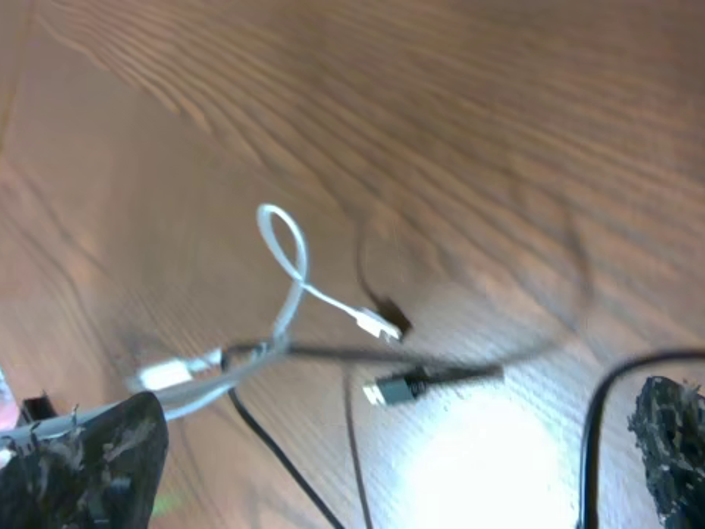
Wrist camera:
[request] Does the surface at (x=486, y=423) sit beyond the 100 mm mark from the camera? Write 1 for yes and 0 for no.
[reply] 1
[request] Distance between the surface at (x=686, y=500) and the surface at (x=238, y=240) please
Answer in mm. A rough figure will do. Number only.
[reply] 337
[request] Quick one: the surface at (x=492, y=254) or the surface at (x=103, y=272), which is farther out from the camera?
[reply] surface at (x=103, y=272)
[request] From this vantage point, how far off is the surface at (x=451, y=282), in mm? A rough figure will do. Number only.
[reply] 257
